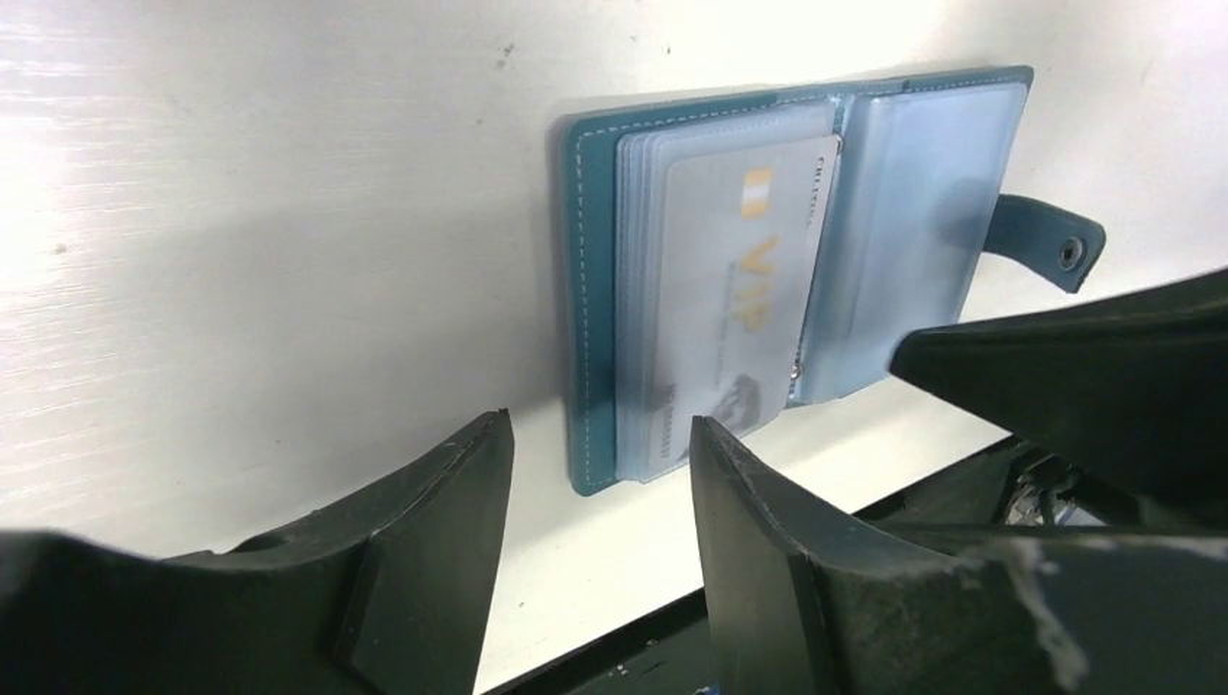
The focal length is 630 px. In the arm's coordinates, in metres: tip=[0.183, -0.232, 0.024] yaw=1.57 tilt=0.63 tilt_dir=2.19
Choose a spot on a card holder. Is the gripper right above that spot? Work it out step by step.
Card holder: at (671, 210)
Where the gripper would land: (579, 398)
Offset right in the picture ≈ 0.021 m
Offset up in the picture ≈ 0.047 m
Picture right, in the arm's axes = (cos(yaw), sin(yaw)) = (cos(1.57), sin(1.57)) = (0.001, 1.000)
Picture up, in the arm's axes = (-sin(yaw), cos(yaw)) = (-1.000, 0.001)
Move = offset right * picture right + offset up * picture up = 0.021 * (0.001, 1.000) + 0.047 * (-1.000, 0.001) = (-0.047, 0.021) m
Goal = tip + move = (0.183, -0.232) + (-0.047, 0.021) = (0.136, -0.211) m
Distance to move = sqrt((-0.047)^2 + 0.021^2) = 0.051 m
Lined up (within 0.02 m)? 0.051 >= 0.02, so no
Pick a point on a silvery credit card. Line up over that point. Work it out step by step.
Silvery credit card: at (747, 194)
Where the gripper would land: (579, 398)
Offset right in the picture ≈ 0.043 m
Offset up in the picture ≈ 0.047 m
Picture right, in the arm's axes = (cos(yaw), sin(yaw)) = (cos(1.57), sin(1.57)) = (0.001, 1.000)
Picture up, in the arm's axes = (-sin(yaw), cos(yaw)) = (-1.000, 0.001)
Move = offset right * picture right + offset up * picture up = 0.043 * (0.001, 1.000) + 0.047 * (-1.000, 0.001) = (-0.047, 0.043) m
Goal = tip + move = (0.183, -0.232) + (-0.047, 0.043) = (0.136, -0.189) m
Distance to move = sqrt((-0.047)^2 + 0.043^2) = 0.064 m
Lined up to begin with (within 0.02 m)? 0.064 >= 0.02, so no
